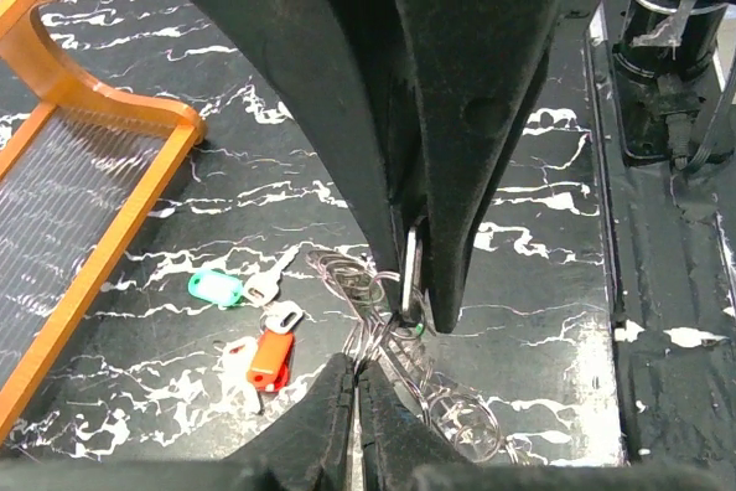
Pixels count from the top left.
fingertip approach distance the red-headed key (centimeters): 10.5
the red-headed key lateral offset relative to the gripper (centimeters): 5.8 to the left
